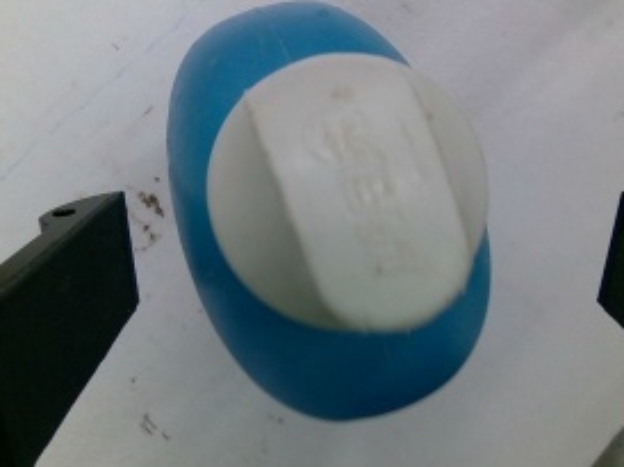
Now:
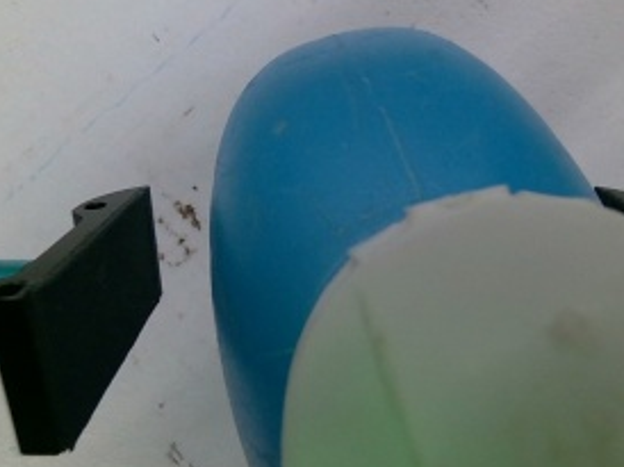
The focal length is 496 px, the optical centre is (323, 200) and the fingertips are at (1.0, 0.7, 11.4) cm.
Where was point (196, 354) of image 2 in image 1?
[165, 329]
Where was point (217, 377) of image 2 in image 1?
[185, 349]
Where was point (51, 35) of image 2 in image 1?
[16, 47]
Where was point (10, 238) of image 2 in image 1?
out of view
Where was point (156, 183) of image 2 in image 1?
[121, 178]
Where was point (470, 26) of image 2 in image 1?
[396, 27]
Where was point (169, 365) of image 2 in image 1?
[140, 342]
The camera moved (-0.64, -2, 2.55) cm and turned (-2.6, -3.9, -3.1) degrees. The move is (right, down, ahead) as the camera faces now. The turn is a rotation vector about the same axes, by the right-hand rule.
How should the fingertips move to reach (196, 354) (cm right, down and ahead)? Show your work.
In image 1: (165, 329)
Lens distortion: small
With the camera's turn undone = (165, 329) rotated by (2.6, 3.9, 3.1) degrees = (197, 295)
Parallax in y = 295 − 354 = -59 px
Pixels from centre = 295 − 200 = 95 px
Depth = (focal length × move down − pixels from centre × move ahead) ÷ parallax = (496 × (-2) − 95 × 2.55) ÷ (-59) = (-992 − 242.25) ÷ (-59) = -1234.25 ÷ (-59) = 20.9 cm
Right of the camera = (x − centre x) × depth ÷ focal length = (196 − 323) × 20.9 ÷ 496 = -5.4 cm
Down from the camera = (y − centre y) × depth ÷ focal length = (354 − 200) × 20.9 ÷ 496 = 6.5 cm
Offset = (right, down, depth) − fingertips = (-5.4, 6.5, 20.9) − (1.0, 0.7, 11.4) = (-6.4, 5.8, 9.5) cm
Between the fingers? no
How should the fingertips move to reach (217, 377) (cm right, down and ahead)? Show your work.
In image 1: (185, 349)
Lens distortion: small
With the camera's turn undone = (185, 349) rotated by (2.6, 3.9, 3.1) degrees = (215, 316)
Parallax in y = 316 − 377 = -61 px
Pixels from centre = 316 − 200 = 116 px
Depth = (focal length × move down − pixels from centre × move ahead) ÷ parallax = (496 × (-2) − 116 × 2.55) ÷ (-61) = (-992 − 295.8) ÷ (-61) = -1287.8 ÷ (-61) = 21.1 cm
Right of the camera = (x − centre x) × depth ÷ focal length = (217 − 323) × 21.1 ÷ 496 = -4.5 cm
Down from the camera = (y − centre y) × depth ÷ focal length = (377 − 200) × 21.1 ÷ 496 = 7.5 cm
Offset = (right, down, depth) − fingertips = (-4.5, 7.5, 21.1) − (1.0, 0.7, 11.4) = (-5.5, 6.8, 9.7) cm
Between the fingers? no
